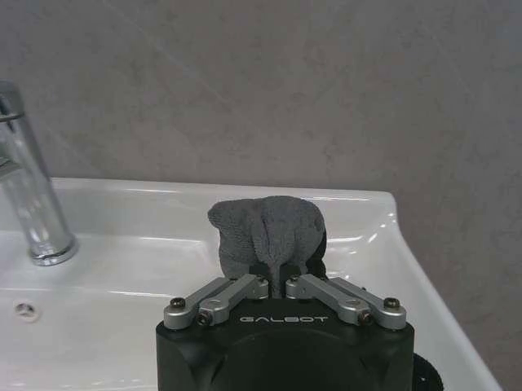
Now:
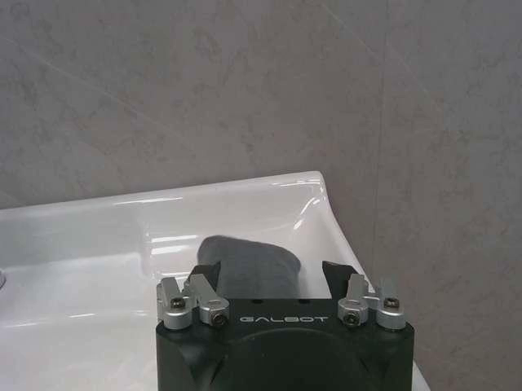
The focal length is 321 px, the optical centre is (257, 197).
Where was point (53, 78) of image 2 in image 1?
[163, 64]
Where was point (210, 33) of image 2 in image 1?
[320, 47]
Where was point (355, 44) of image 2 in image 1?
[453, 79]
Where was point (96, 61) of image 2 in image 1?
[207, 55]
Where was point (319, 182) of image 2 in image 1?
[391, 203]
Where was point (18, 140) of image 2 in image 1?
[114, 116]
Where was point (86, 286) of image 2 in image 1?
[157, 265]
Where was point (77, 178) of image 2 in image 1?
[160, 161]
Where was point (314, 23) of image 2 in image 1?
[420, 53]
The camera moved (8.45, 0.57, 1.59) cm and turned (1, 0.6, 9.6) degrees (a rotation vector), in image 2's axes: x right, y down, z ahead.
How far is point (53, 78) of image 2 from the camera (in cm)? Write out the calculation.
In image 1: (163, 64)
Lens distortion: small
Corrected for the turn = (163, 64) rotated by (-1, -0.6, -9.6) degrees = (140, 88)
Shift in x = 140 - 53 = 87 px
Pixels from centre = 140 - 257 = -117 px
Depth = (focal length × move right - pixels from centre × move ahead) / shift = (321 × 8.45 - (-117) × 1.59) / 87 = (2712.45 - (-186.03)) / 87 = 2898.48 / 87 = 33.3 cm
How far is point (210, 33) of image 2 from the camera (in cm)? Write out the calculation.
In image 1: (320, 47)
Lens distortion: small
Corrected for the turn = (320, 47) rotated by (-1, -0.6, -9.6) degrees = (291, 46)
Shift in x = 291 - 210 = 81 px
Pixels from centre = 291 - 257 = 34 px
Depth = (focal length × move right - pixels from centre × move ahead) / shift = (321 × 8.45 - 34 × 1.59) / 81 = (2712.45 - 54.06) / 81 = 2658.39 / 81 = 32.8 cm
